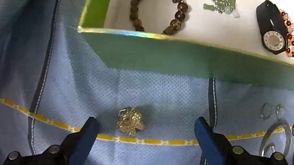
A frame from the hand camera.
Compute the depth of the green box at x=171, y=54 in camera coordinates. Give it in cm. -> About 8.2 cm from the camera.
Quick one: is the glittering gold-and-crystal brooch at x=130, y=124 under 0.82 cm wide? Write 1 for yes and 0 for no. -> 0
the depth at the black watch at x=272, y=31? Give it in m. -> The camera is 0.121 m from the black watch at x=272, y=31.
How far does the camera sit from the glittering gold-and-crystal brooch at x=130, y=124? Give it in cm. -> Estimated at 11.5 cm.
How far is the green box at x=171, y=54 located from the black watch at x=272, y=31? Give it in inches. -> Just about 5.3 in.
